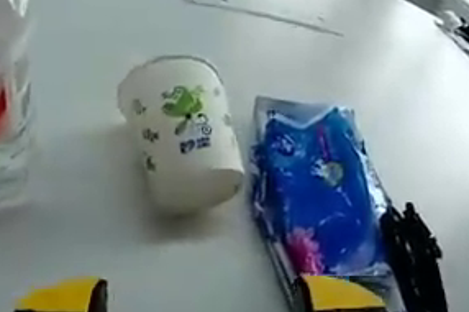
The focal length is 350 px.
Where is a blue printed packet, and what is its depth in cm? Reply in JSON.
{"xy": [320, 201], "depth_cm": 22.5}
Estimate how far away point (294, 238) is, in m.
0.199
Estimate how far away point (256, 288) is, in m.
0.190
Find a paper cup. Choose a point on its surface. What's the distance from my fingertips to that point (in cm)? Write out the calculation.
Where the fingertips would meet: pixel (194, 261), depth ~ 12.4 cm
Paper cup: pixel (171, 97), depth ~ 19.7 cm
Forward = object depth - fingertip depth = 19.7 - 12.4 = 7.3 cm
Right of the fingertips ~ -1.4 cm
Down from the fingertips ~ -6.8 cm
Distance = sqrt(forward**2 + right**2 + down**2) = sqrt(7.3**2 + (-1.4)**2 + (-6.8)**2) = 10.1 cm
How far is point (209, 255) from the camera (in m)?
0.198
